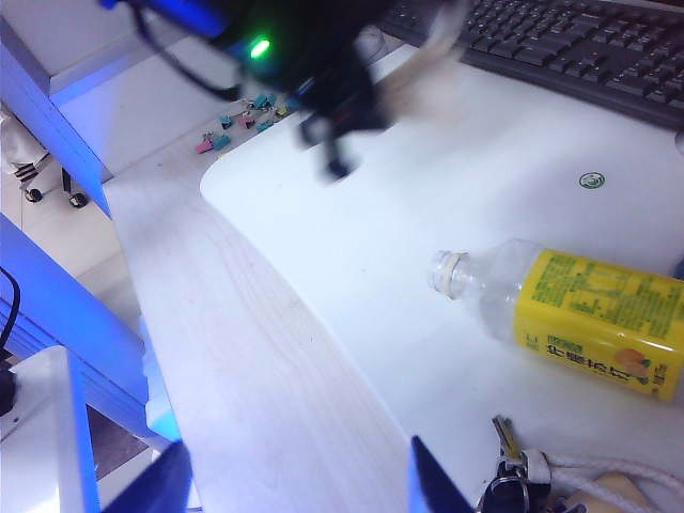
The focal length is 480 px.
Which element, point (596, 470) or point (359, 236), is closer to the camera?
point (596, 470)

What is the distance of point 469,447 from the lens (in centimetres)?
28.7

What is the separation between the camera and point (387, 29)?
653 millimetres

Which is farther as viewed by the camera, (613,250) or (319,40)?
(613,250)

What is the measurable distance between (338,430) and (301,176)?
0.876ft

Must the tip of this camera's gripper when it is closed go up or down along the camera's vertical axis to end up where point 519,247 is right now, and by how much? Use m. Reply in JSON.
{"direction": "up", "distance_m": 0.042}

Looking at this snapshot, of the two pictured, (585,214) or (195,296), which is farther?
(195,296)

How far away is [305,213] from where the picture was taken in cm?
48.1

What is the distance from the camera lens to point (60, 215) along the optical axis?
7.993 ft

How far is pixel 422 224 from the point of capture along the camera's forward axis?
42.0cm

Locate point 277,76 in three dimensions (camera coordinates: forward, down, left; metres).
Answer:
(0.267, -0.098, 0.039)

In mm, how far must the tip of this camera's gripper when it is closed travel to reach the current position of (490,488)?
196

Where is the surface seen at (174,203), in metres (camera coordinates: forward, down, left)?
(0.664, -0.070, 0.236)

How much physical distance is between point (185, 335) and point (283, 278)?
14.2cm

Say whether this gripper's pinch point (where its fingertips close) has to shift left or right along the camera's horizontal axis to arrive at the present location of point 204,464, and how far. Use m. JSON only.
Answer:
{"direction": "left", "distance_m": 0.107}

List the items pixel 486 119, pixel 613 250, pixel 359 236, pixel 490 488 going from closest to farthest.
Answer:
pixel 490 488
pixel 613 250
pixel 359 236
pixel 486 119

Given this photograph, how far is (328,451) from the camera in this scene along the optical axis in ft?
1.219

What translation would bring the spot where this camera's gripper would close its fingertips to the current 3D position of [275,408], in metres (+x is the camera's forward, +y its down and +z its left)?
(0.314, 0.093, 0.052)

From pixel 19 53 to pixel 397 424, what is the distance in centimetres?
66.2

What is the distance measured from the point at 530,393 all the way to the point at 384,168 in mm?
269

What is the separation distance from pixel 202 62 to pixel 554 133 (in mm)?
526

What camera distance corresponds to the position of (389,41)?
2.174 feet

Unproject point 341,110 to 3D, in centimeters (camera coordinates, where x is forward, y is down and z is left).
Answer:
(27.1, -8.1, 0.4)

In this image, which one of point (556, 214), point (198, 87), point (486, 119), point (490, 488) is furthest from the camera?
point (198, 87)

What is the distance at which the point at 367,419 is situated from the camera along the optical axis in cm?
37.9

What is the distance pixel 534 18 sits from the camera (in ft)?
1.751

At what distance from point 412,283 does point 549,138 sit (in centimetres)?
19.4
